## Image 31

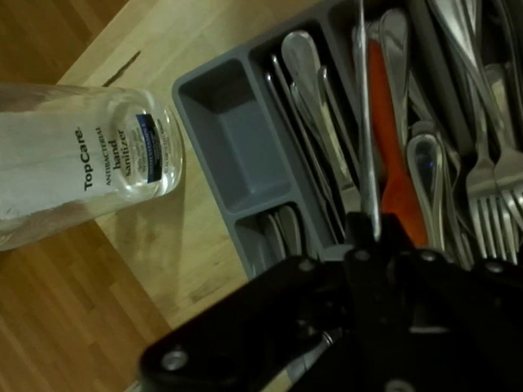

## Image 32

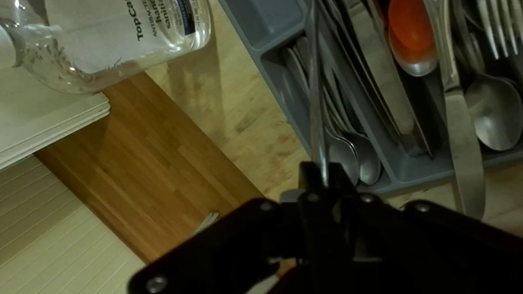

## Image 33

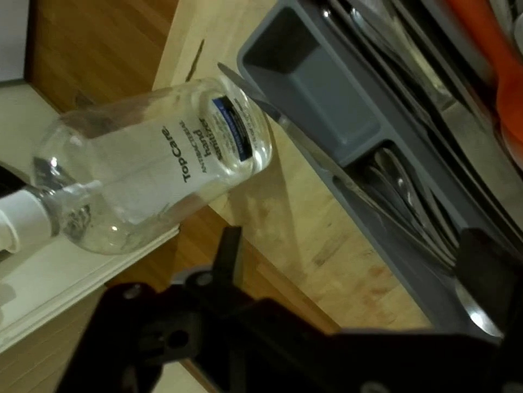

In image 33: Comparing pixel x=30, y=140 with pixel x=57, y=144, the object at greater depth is pixel x=30, y=140.
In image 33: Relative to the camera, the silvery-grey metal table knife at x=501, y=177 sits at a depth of 25.9 cm.
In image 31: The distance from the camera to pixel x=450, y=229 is 28.5 cm.
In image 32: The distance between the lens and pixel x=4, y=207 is 203.9 cm.
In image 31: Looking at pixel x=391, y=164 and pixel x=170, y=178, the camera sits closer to pixel x=391, y=164.
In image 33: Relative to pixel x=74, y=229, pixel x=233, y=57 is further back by 12.6 cm.
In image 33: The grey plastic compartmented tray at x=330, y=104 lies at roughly 33.3 cm from the camera.
